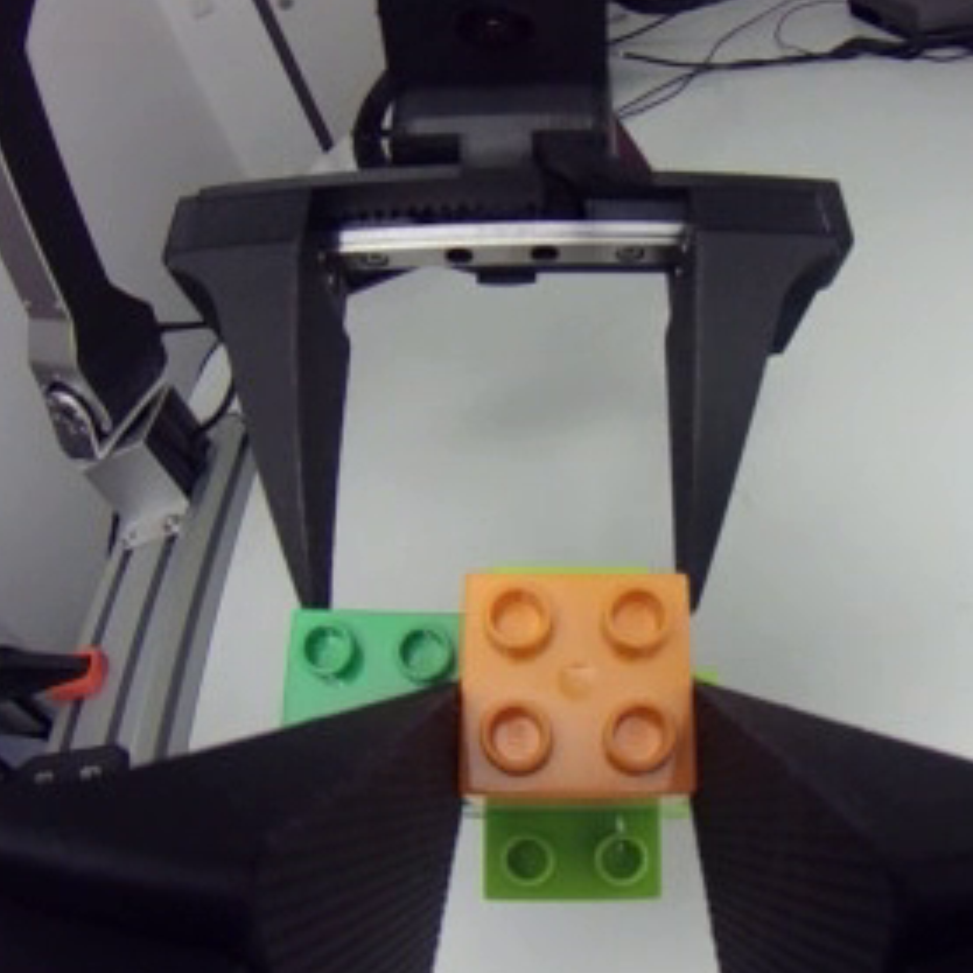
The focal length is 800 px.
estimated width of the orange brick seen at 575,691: 3.3 cm
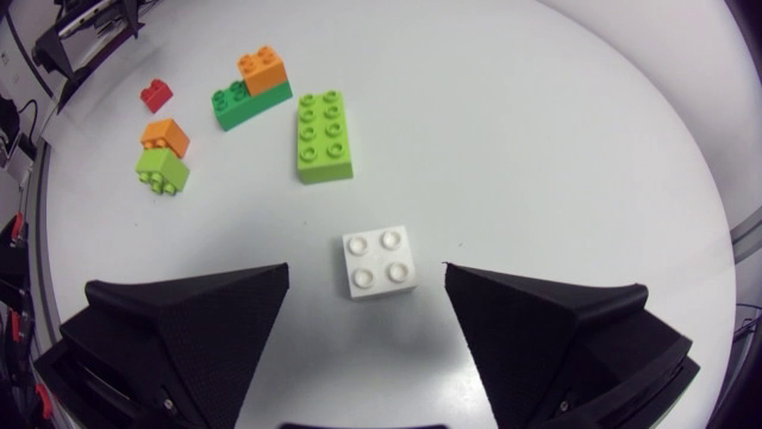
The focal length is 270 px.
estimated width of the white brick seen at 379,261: 3.2 cm
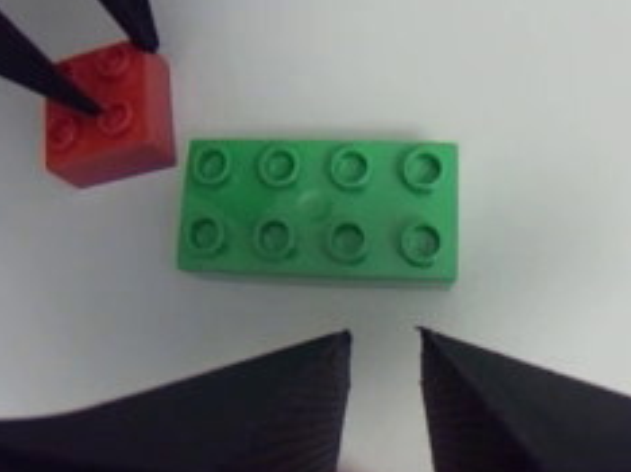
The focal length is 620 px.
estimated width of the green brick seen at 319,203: 3.1 cm
